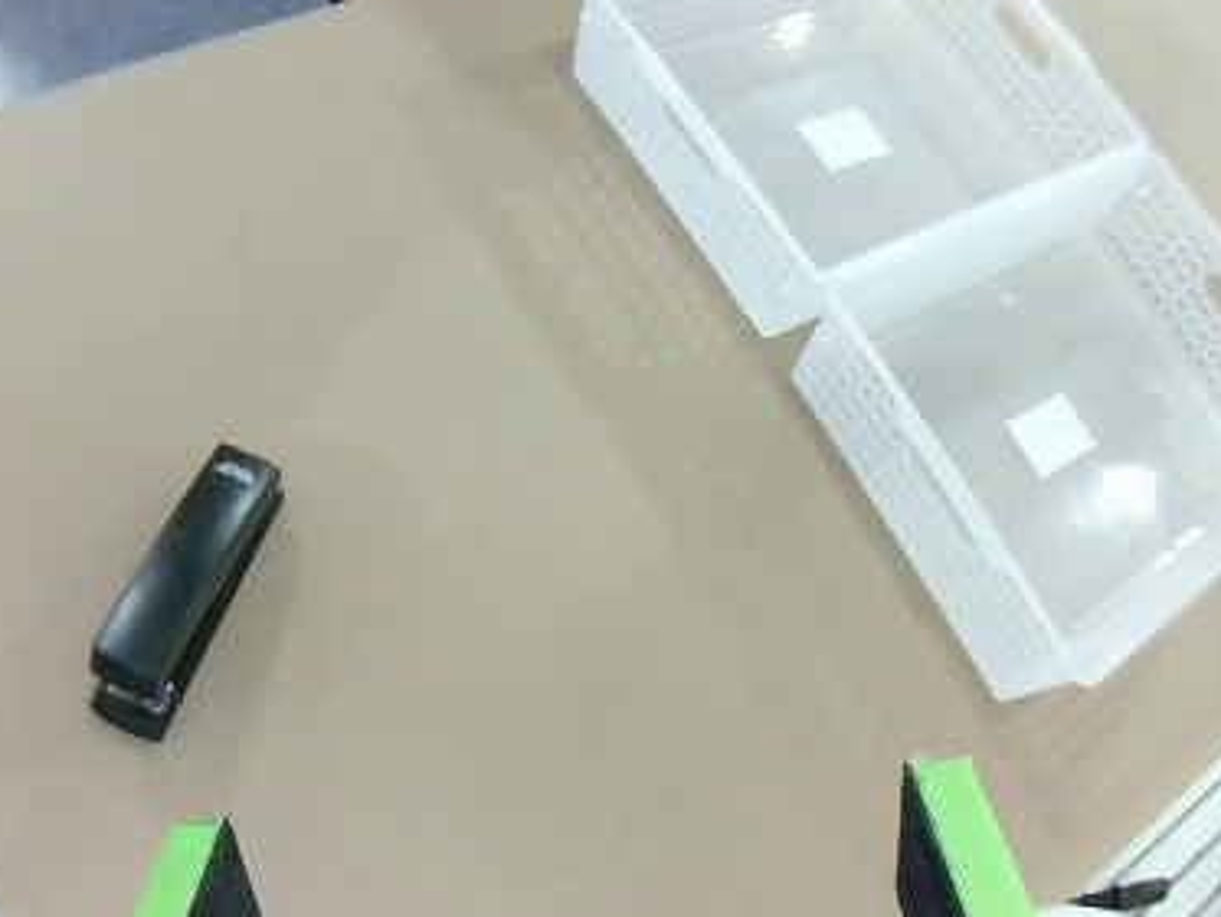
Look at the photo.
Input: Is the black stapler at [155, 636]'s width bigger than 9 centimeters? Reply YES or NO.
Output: NO
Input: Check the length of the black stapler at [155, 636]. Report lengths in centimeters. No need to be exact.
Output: Around 12 centimeters, longest side.
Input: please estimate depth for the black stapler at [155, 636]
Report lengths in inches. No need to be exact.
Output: Roughly 17 inches.
